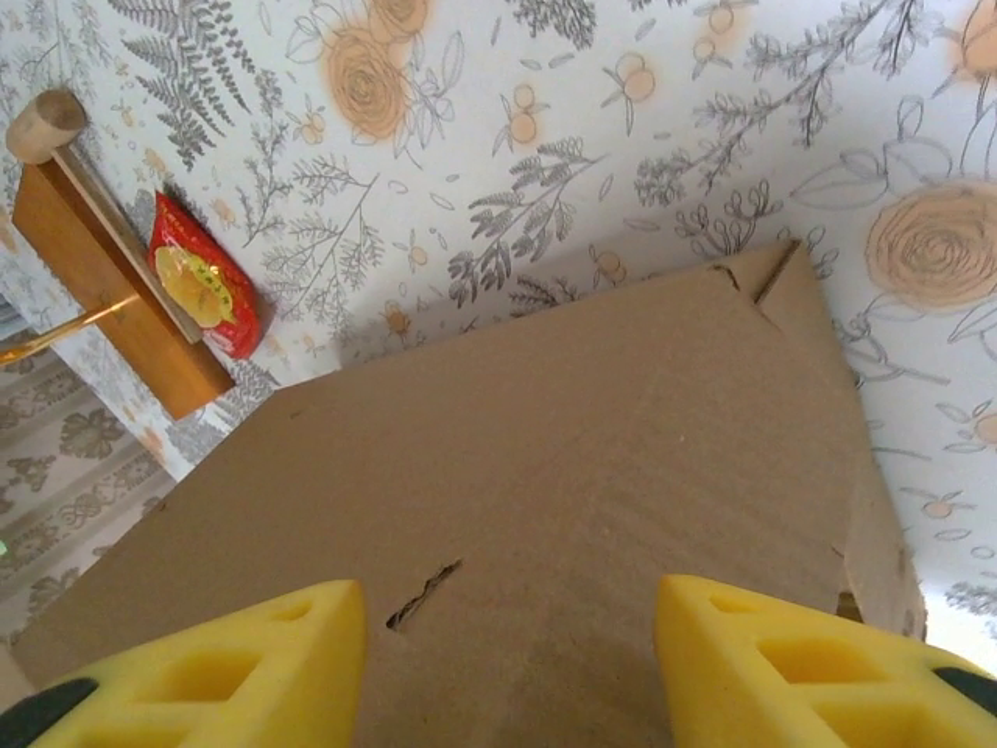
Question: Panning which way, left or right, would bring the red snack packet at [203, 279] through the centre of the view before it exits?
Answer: left

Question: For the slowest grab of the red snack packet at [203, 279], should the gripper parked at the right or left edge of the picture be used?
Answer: right

